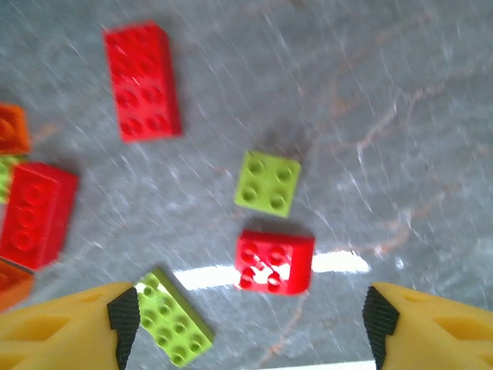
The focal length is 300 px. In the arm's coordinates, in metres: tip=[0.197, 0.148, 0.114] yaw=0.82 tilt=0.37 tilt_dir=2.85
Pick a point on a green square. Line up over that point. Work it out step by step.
Green square: at (267, 183)
Where the gripper would land: (276, 218)
Gap right in the picture ≈ -0.005 m
Gap up in the picture ≈ 0.026 m
Picture right, in the arm's axes = (cos(yaw), sin(yaw)) = (cos(0.82), sin(0.82)) = (0.682, 0.731)
Picture up, in the arm's axes = (-sin(yaw), cos(yaw)) = (-0.731, 0.682)
Move = gap right * picture right + gap up * picture up = -0.005 * (0.682, 0.731) + 0.026 * (-0.731, 0.682) = (-0.022, 0.014) m
Target = tip + move = (0.197, 0.148) + (-0.022, 0.014) = (0.175, 0.162) m
Length of the move = sqrt((-0.022)^2 + 0.014^2) = 0.026 m
Lined up before the move (within 0.02 m)? 0.026 >= 0.02, so no
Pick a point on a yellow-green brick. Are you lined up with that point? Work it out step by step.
Yellow-green brick: at (9, 162)
Where the gripper would land: (276, 218)
Gap right in the picture ≈ -0.176 m
Gap up in the picture ≈ 0.035 m
Picture right, in the arm's axes = (cos(yaw), sin(yaw)) = (cos(0.82), sin(0.82)) = (0.682, 0.731)
Picture up, in the arm's axes = (-sin(yaw), cos(yaw)) = (-0.731, 0.682)
Move = gap right * picture right + gap up * picture up = -0.176 * (0.682, 0.731) + 0.035 * (-0.731, 0.682) = (-0.146, -0.105) m
Target = tip + move = (0.197, 0.148) + (-0.146, -0.105) = (0.051, 0.043) m
Length of the move = sqrt((-0.146)^2 + (-0.105)^2) = 0.180 m
Lined up (within 0.02 m)? 0.180 >= 0.02, so no
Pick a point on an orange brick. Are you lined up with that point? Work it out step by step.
Orange brick: at (14, 135)
Where the gripper would land: (276, 218)
Gap right in the picture ≈ -0.173 m
Gap up in the picture ≈ 0.053 m
Picture right, in the arm's axes = (cos(yaw), sin(yaw)) = (cos(0.82), sin(0.82)) = (0.682, 0.731)
Picture up, in the arm's axes = (-sin(yaw), cos(yaw)) = (-0.731, 0.682)
Move = gap right * picture right + gap up * picture up = -0.173 * (0.682, 0.731) + 0.053 * (-0.731, 0.682) = (-0.157, -0.090) m
Target = tip + move = (0.197, 0.148) + (-0.157, -0.090) = (0.040, 0.058) m
Length of the move = sqrt((-0.157)^2 + (-0.090)^2) = 0.181 m
Lined up (within 0.02 m)? 0.181 >= 0.02, so no
